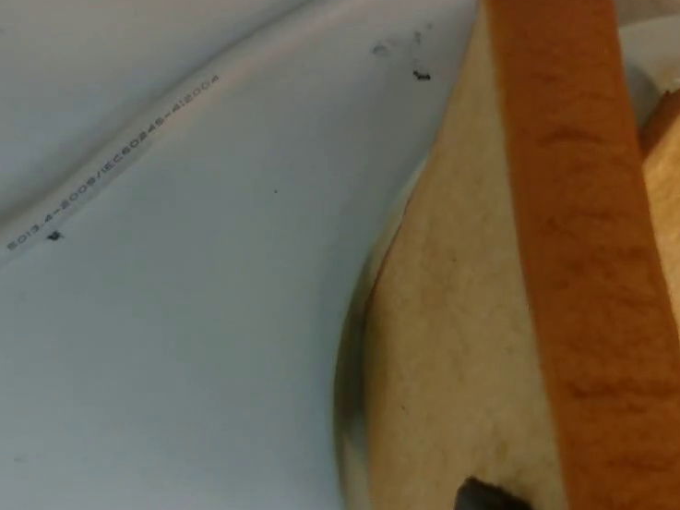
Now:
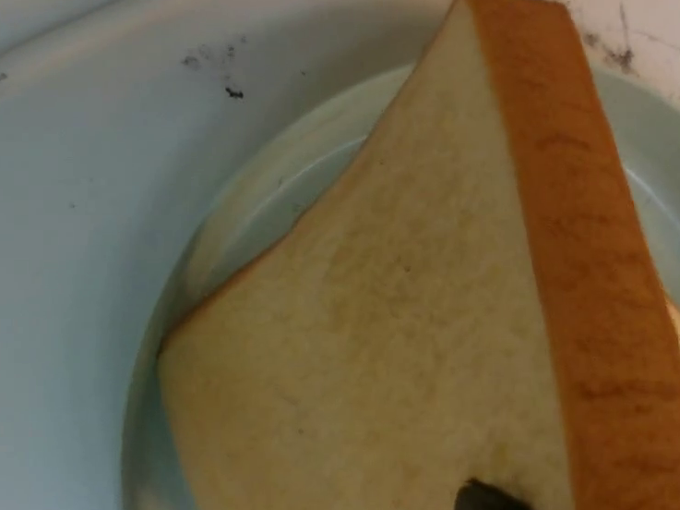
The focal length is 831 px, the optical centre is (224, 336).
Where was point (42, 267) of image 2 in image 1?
[253, 245]
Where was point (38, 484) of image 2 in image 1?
[254, 439]
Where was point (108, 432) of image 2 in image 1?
[314, 392]
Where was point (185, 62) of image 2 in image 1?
[375, 51]
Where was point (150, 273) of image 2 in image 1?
[348, 246]
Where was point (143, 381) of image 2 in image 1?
[345, 344]
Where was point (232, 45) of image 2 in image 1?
[418, 32]
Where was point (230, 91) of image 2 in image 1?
[417, 75]
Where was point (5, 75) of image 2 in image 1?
[218, 78]
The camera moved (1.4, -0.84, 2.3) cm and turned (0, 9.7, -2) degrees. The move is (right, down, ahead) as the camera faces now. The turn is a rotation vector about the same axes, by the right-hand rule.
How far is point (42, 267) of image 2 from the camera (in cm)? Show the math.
Same point in image 1: (253, 245)
Lens distortion: small
Corrected for the turn = (253, 245) rotated by (0, -9.7, 2) degrees = (115, 243)
Parallax in x = 115 - 42 = 73 px
Pixels from centre = 115 - 224 = -109 px
Depth = (focal length * move right - pixels from centre * move ahead) / parallax = (831 * 1.4 - (-109) * 2.3) / 73 = (1163.4 - (-250.7)) / 73 = 1414.1 / 73 = 19.4 cm
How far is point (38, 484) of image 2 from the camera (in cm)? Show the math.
Same point in image 1: (254, 439)
Lens distortion: small
Corrected for the turn = (254, 439) rotated by (0, -9.7, 2) degrees = (109, 438)
Parallax in x = 109 - 38 = 71 px
Pixels from centre = 109 - 224 = -115 px
Depth = (focal length * move right - pixels from centre * move ahead) / parallax = (831 * 1.4 - (-115) * 2.3) / 71 = (1163.4 - (-264.5)) / 71 = 1427.9 / 71 = 20.1 cm
